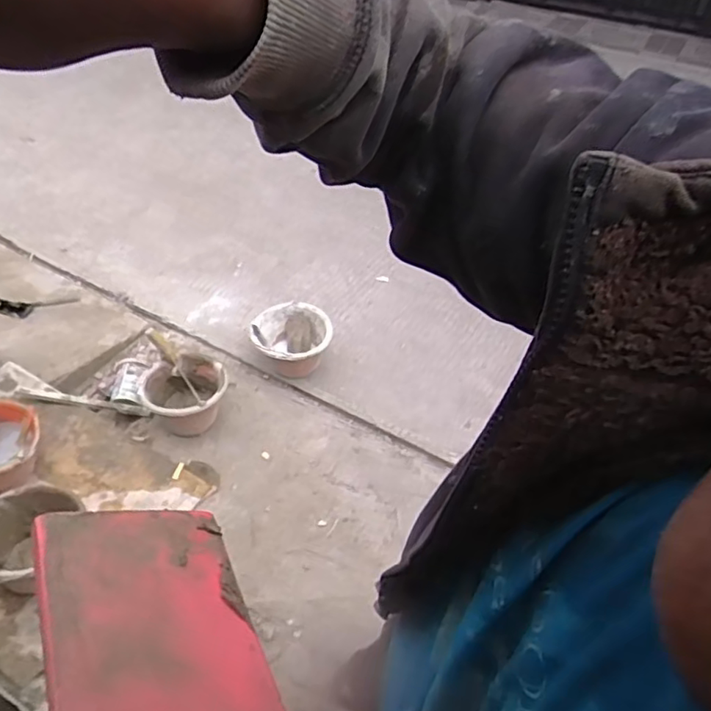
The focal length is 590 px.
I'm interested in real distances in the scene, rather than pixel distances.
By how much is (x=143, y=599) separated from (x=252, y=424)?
1436 mm

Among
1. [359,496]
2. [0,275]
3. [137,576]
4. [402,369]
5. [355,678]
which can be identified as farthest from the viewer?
[0,275]

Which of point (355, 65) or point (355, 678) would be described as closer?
point (355, 65)

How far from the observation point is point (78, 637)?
0.235 meters

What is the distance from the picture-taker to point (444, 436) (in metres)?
1.715

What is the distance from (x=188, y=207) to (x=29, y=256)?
0.611 meters

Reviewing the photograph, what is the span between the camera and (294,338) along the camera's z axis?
1742 millimetres

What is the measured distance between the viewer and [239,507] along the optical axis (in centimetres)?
149.7

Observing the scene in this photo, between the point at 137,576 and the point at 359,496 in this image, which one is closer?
the point at 137,576

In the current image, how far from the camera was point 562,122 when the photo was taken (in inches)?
11.40

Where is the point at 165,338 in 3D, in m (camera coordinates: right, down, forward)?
(-0.620, -0.054, 1.921)

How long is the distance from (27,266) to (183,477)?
1.103m

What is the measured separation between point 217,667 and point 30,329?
1874mm

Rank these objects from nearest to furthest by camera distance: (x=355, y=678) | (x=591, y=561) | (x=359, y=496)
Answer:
(x=591, y=561) → (x=355, y=678) → (x=359, y=496)

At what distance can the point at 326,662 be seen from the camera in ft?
4.119

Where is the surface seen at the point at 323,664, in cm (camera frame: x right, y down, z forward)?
(-6.8, 65.7, 125.1)

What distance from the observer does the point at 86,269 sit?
6.897ft

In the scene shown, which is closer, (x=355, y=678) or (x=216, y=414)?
(x=355, y=678)

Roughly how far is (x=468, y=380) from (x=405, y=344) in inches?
8.65

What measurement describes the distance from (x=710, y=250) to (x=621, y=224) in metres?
0.035

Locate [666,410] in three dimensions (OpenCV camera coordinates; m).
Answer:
(0.108, 0.019, 0.204)

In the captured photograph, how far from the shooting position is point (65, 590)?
253mm

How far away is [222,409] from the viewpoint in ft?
5.600
